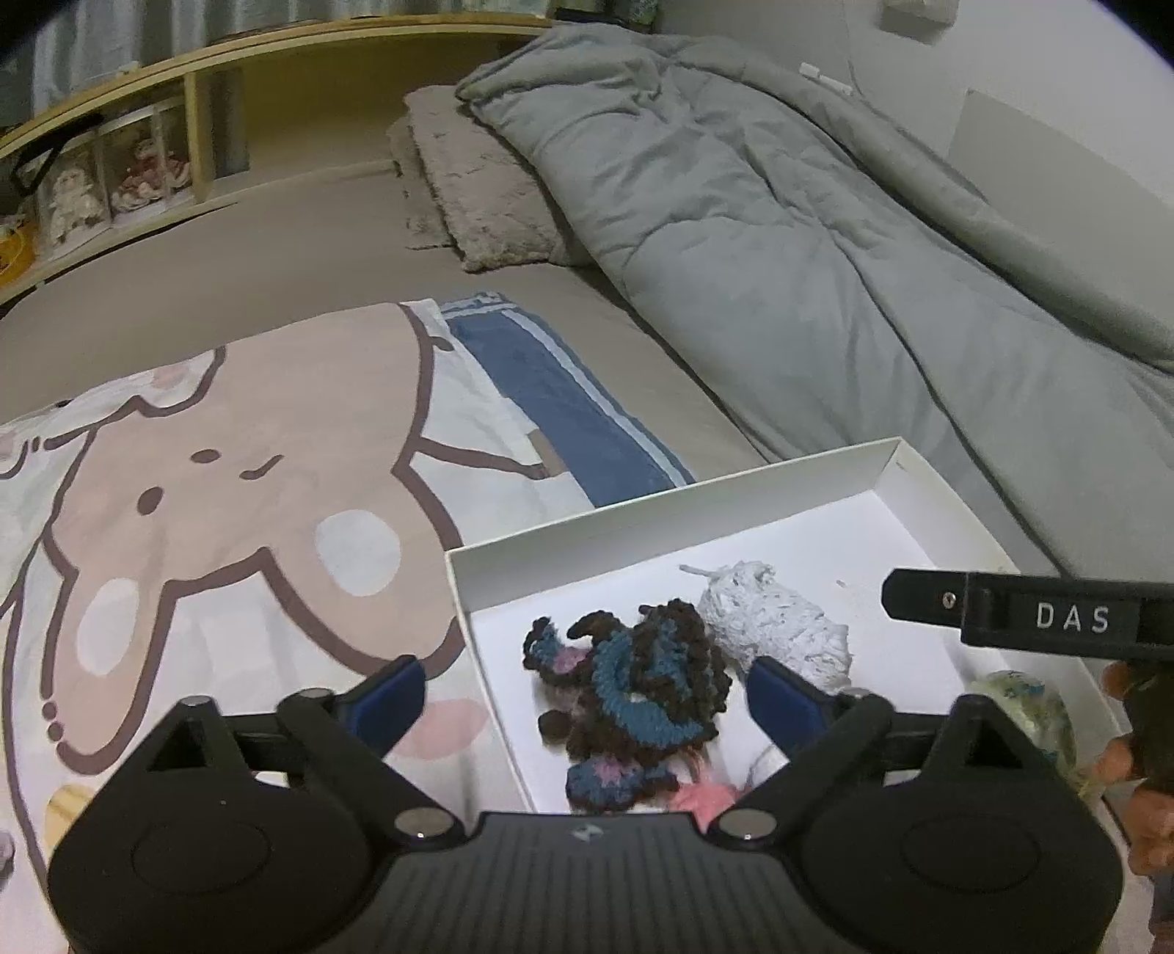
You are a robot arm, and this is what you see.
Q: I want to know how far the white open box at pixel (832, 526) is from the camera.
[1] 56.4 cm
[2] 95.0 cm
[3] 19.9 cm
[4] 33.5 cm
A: [4]
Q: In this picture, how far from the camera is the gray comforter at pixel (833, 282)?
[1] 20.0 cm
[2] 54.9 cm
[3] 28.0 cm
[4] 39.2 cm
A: [4]
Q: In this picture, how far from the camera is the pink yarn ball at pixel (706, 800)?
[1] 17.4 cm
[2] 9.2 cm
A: [1]
